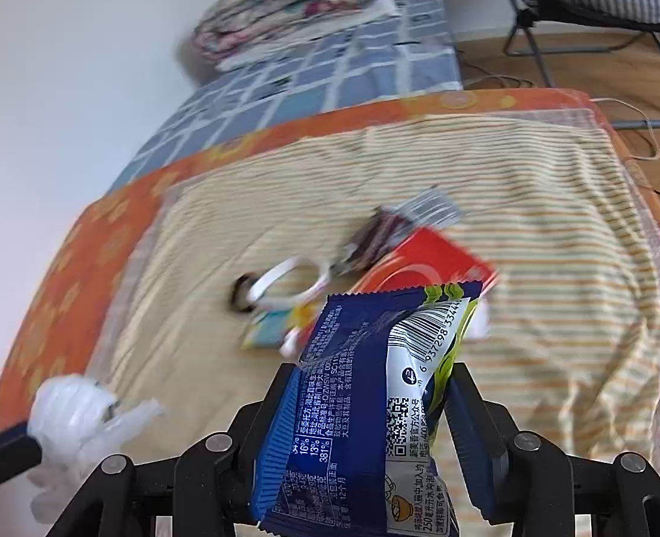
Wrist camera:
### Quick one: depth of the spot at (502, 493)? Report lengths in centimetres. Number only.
6.0

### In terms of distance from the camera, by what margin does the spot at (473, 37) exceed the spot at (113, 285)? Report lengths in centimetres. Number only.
87.6

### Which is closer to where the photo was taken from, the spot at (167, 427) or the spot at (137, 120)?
spot at (167, 427)

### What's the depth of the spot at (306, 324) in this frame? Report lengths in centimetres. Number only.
29.1

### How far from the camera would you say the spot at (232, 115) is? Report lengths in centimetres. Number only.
84.3

